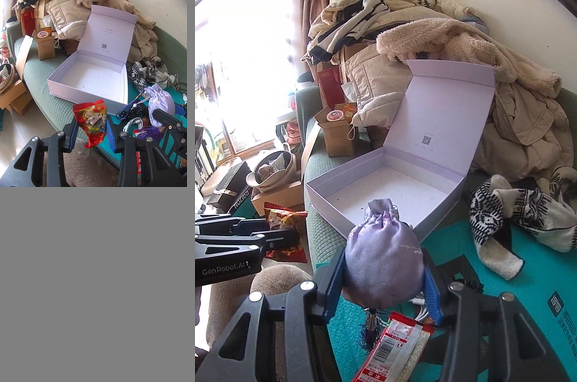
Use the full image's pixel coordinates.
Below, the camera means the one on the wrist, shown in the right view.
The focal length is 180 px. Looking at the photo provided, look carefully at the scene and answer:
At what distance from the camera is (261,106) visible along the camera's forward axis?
1.784 metres

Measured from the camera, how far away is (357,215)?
1.118ft

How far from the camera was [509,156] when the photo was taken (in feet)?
1.275

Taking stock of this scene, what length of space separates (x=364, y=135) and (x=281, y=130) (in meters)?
0.966

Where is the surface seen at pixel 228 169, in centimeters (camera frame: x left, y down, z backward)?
(174.0, -28.4, -142.8)

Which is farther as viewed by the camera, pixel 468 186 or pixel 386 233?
pixel 468 186

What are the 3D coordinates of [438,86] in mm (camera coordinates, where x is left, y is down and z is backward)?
(-133, -261, -384)

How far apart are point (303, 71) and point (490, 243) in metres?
1.913

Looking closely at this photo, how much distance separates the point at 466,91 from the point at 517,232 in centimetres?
32.5

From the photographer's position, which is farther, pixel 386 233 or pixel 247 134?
pixel 247 134

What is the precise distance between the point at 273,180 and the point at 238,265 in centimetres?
63.5

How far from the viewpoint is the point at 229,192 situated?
26.38 inches

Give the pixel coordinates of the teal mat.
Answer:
(544, 270)

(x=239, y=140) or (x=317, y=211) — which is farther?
(x=239, y=140)

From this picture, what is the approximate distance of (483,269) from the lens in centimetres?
23.7

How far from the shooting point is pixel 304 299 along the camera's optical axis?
0.062 meters

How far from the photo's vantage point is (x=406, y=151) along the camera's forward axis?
42.0cm

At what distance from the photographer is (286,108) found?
1294 mm
